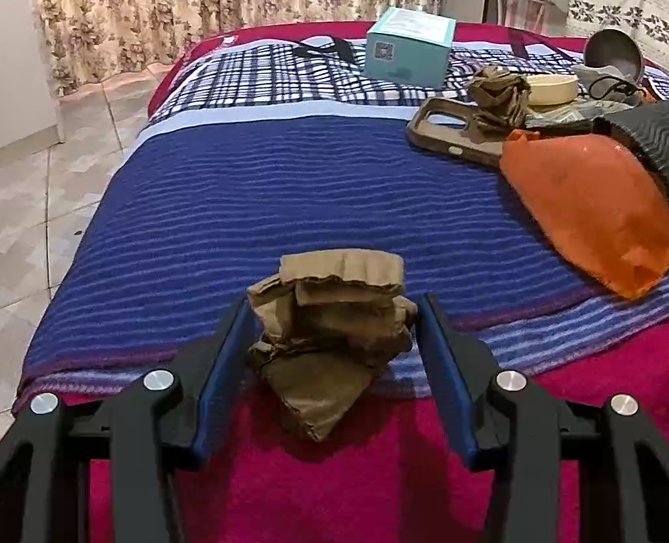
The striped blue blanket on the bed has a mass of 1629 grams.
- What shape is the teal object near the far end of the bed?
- It is a rectangular box.
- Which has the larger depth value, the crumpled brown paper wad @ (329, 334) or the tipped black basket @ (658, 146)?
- The tipped black basket.
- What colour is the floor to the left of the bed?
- Beige-grey
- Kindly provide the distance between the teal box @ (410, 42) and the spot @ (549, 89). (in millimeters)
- About 121 millimetres.
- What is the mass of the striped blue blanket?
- The striped blue blanket has a mass of 1629 grams.
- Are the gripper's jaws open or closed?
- Open, around a brown item
